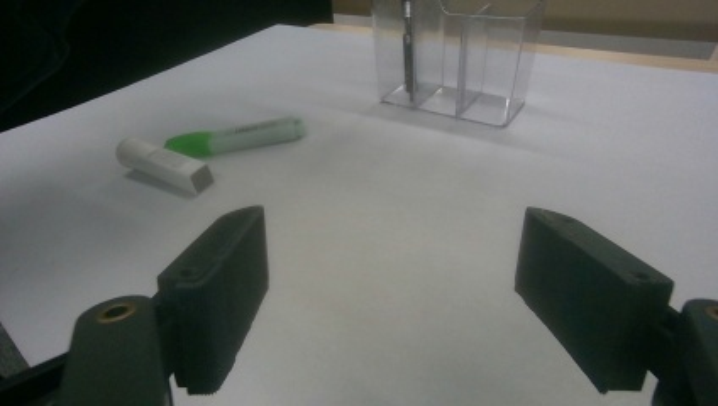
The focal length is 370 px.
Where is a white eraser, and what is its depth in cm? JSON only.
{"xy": [178, 170], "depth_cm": 27.0}
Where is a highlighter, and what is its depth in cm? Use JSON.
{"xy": [198, 144], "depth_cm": 31.6}
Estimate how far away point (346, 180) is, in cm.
27.3
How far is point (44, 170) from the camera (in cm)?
32.7
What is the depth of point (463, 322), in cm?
17.8
